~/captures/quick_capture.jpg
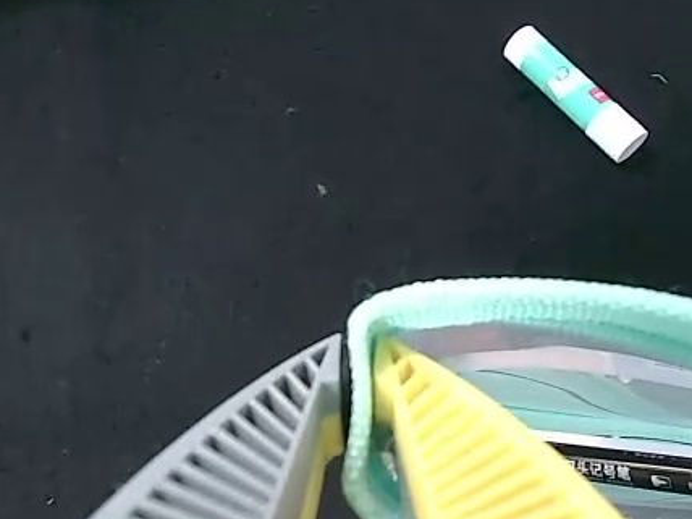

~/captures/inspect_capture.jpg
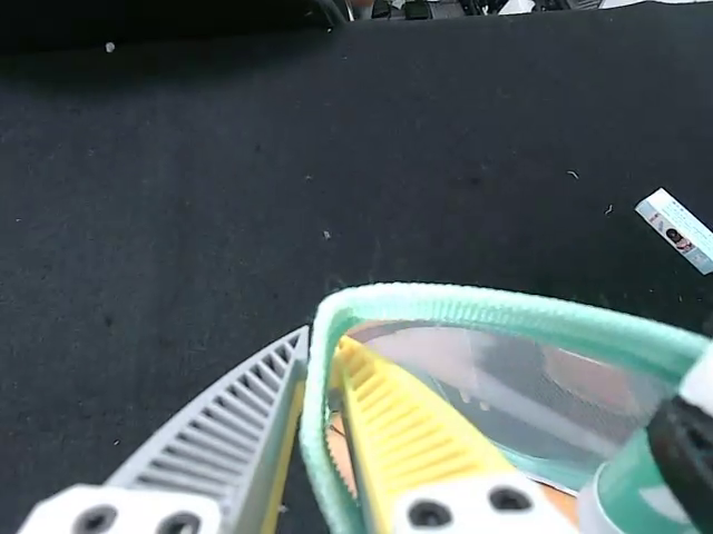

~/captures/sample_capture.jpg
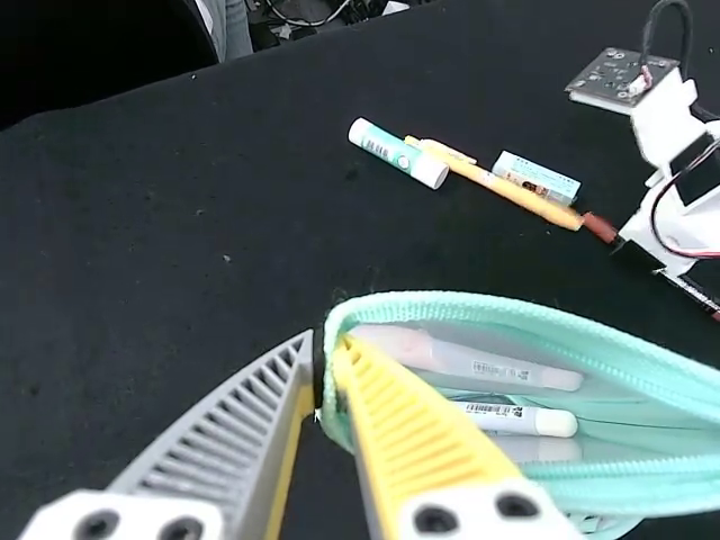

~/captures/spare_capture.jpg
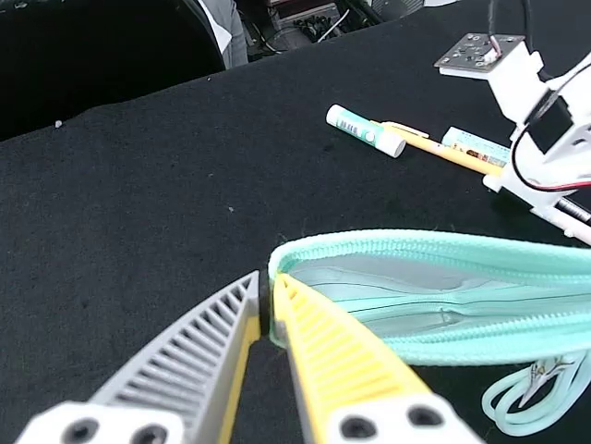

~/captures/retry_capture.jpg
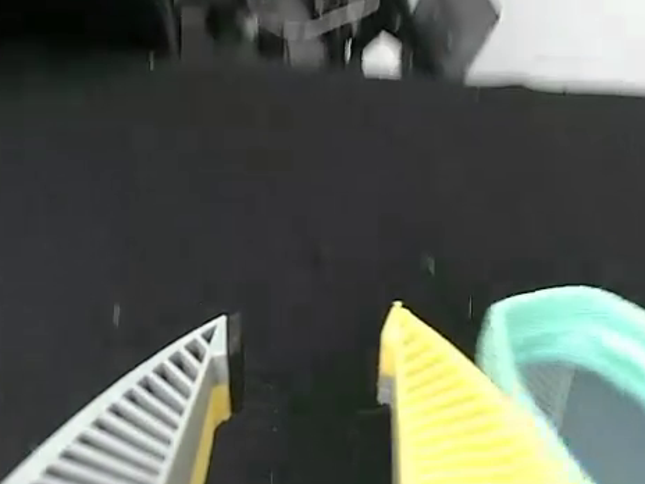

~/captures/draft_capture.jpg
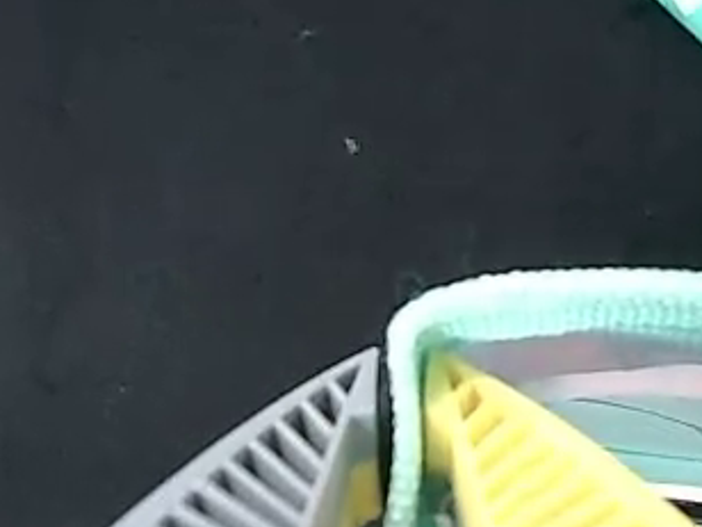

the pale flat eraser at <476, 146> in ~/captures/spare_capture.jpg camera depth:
34.4 centimeters
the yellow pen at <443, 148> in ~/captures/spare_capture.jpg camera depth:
35.1 centimeters
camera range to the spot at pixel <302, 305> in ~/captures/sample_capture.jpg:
30.3 centimeters
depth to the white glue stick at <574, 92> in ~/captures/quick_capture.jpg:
28.9 centimeters
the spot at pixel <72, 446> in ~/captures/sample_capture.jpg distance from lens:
28.1 centimeters
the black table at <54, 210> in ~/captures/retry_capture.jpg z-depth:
33.4 centimeters
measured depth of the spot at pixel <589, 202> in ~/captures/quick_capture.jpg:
28.6 centimeters
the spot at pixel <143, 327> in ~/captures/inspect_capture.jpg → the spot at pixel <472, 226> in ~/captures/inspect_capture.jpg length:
18.6 centimeters
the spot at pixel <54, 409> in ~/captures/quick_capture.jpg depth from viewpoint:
28.8 centimeters
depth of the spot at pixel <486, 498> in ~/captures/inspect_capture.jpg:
7.7 centimeters
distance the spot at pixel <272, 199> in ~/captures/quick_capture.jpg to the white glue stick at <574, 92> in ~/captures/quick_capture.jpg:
12.9 centimeters
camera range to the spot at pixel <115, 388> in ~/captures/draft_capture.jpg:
29.1 centimeters
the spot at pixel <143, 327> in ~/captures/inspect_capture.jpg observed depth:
26.7 centimeters
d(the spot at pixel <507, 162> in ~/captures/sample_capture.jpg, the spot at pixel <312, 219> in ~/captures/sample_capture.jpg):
12.8 centimeters
